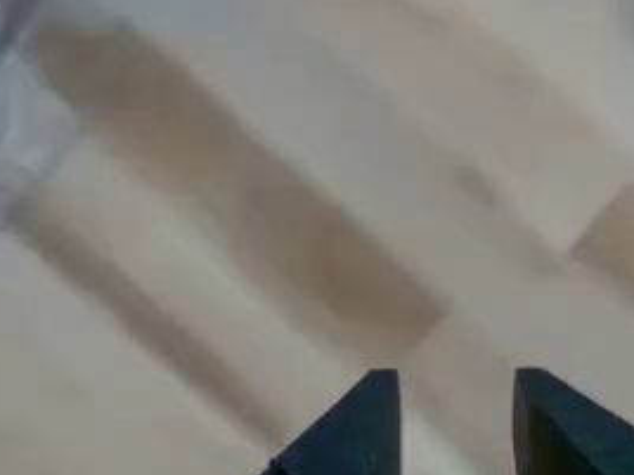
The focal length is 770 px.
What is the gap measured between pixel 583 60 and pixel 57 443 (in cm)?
24.5

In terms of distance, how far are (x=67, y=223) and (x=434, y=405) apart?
0.153 m

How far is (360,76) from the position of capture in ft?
0.941

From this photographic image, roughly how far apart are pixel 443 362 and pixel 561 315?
0.049 metres

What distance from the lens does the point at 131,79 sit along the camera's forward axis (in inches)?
11.46

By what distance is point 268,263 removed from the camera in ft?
0.953

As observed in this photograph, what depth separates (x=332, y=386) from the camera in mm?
291

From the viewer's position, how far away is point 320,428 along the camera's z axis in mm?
83

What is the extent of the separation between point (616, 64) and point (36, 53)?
0.214 m

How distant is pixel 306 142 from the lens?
0.289 metres

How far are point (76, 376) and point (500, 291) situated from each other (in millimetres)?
163

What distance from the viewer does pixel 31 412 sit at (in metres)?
0.296

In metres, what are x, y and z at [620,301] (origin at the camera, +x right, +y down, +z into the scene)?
(0.117, 0.025, 0.284)

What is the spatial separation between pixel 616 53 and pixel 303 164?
0.125 meters

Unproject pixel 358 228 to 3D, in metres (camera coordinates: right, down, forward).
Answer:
(0.016, -0.003, 0.289)

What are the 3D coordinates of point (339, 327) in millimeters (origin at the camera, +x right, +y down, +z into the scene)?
(9, 34, 290)

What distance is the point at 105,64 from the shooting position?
291 mm

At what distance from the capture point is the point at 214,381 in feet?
0.961
